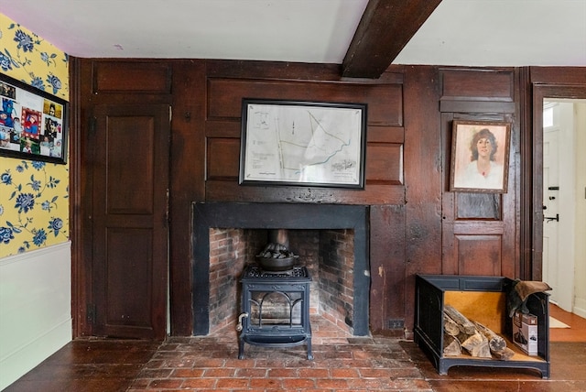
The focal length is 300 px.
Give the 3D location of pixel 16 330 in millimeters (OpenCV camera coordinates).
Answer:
(-1742, 847, 1896)

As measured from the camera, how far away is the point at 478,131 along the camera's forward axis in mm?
2375

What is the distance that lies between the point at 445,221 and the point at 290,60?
1769 mm

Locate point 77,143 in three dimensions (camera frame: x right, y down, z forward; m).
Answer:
(-1.69, -0.41, 2.35)

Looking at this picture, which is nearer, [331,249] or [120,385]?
[120,385]

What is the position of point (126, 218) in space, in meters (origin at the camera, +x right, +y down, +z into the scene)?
(-1.30, 0.17, 2.34)

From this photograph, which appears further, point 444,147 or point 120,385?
point 444,147

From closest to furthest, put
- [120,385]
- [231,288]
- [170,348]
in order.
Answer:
1. [120,385]
2. [170,348]
3. [231,288]

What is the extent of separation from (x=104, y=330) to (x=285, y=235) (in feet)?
5.28

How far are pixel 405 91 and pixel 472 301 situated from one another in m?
1.74

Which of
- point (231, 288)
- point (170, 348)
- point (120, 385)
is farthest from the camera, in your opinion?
point (231, 288)

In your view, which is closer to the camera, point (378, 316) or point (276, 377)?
point (276, 377)

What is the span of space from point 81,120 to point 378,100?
2.35m

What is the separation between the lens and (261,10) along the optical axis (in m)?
1.75

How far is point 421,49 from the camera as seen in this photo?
2.16 meters

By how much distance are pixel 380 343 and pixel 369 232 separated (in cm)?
85

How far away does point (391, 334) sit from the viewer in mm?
2387

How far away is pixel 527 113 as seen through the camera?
2.41m

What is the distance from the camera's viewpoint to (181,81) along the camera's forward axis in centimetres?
235

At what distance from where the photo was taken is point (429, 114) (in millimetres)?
2398

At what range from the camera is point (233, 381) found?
1.84 m

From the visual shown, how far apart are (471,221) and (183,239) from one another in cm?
229

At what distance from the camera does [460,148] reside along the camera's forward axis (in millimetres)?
2383
